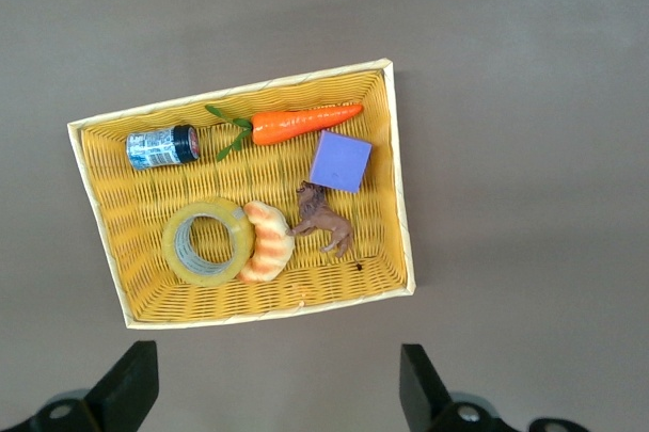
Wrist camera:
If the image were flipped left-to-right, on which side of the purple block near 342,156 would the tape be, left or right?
Right
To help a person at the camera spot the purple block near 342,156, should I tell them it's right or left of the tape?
Right
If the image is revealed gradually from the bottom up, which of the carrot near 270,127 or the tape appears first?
The tape
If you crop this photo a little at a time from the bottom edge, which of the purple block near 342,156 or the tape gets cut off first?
The tape
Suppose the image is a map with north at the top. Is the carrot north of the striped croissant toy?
Yes
